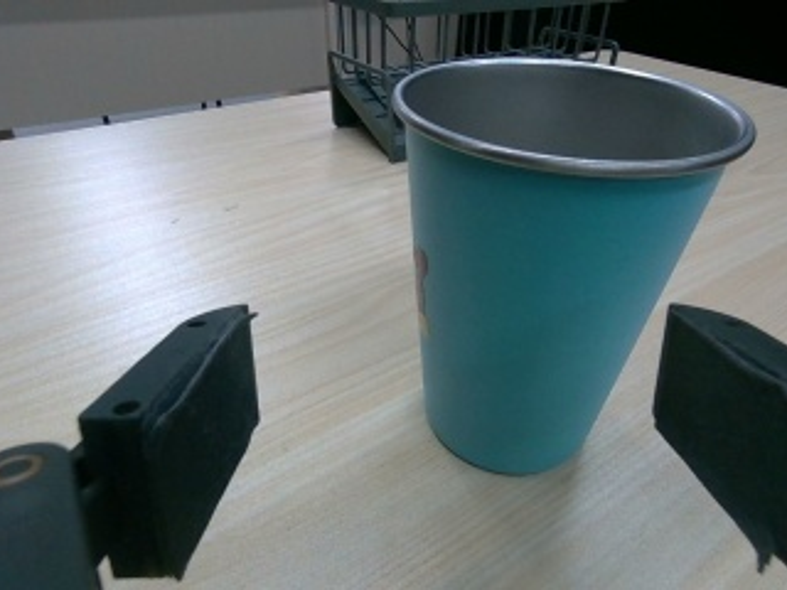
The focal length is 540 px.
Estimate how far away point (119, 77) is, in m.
1.411
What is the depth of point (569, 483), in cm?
17.4
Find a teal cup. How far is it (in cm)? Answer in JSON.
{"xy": [559, 276], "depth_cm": 11.8}
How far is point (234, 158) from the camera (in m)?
0.386
